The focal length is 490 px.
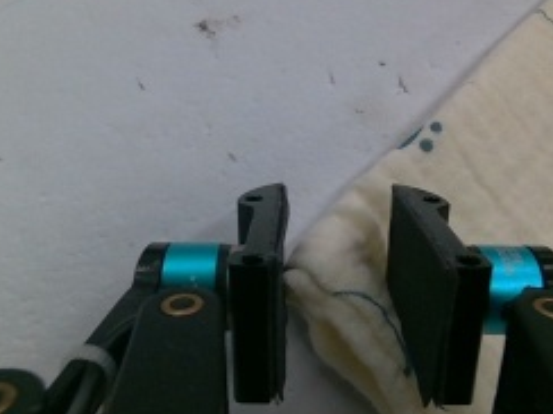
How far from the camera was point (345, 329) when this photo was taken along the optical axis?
3.57 inches

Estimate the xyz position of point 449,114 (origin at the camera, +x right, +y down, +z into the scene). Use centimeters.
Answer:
(4.5, -2.4, 12.6)

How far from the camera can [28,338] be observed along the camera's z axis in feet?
0.331

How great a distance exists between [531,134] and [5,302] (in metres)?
0.132

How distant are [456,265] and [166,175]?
0.074m

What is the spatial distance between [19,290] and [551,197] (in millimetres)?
122

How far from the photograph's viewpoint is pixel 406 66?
145mm

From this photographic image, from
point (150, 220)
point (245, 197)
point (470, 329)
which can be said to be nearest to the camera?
point (470, 329)

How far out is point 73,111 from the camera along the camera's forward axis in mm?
125

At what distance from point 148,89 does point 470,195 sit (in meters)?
0.085

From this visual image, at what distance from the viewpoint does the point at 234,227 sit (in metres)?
0.116

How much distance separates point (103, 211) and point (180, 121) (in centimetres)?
3.1

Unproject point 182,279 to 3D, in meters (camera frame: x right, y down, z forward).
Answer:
(-0.015, 0.011, 0.078)

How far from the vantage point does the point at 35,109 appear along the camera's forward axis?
0.124 m

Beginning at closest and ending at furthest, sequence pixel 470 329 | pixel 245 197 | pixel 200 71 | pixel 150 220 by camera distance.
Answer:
pixel 470 329 < pixel 245 197 < pixel 150 220 < pixel 200 71

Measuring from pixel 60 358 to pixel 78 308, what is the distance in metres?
0.010

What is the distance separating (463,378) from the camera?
7.3 cm

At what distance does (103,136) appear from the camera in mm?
123

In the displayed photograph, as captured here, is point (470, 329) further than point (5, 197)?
No

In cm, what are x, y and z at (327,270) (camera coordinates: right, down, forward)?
(1.0, 1.2, 9.4)

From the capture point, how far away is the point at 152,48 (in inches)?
5.38

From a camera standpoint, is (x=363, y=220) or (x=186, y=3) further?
(x=186, y=3)

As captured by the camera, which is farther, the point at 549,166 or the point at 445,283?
the point at 549,166
